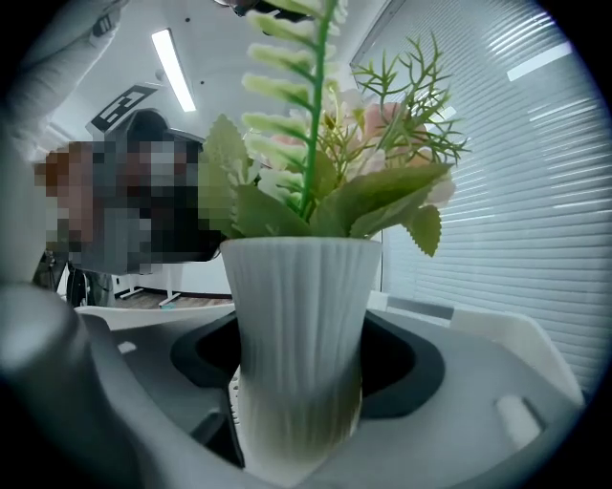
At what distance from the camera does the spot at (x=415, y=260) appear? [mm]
482 millimetres
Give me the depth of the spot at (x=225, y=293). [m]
2.432 metres
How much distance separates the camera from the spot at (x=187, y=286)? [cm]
224.5 centimetres
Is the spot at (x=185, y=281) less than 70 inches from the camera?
no
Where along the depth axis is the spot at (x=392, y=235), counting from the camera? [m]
0.597 metres
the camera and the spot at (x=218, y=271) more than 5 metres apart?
no
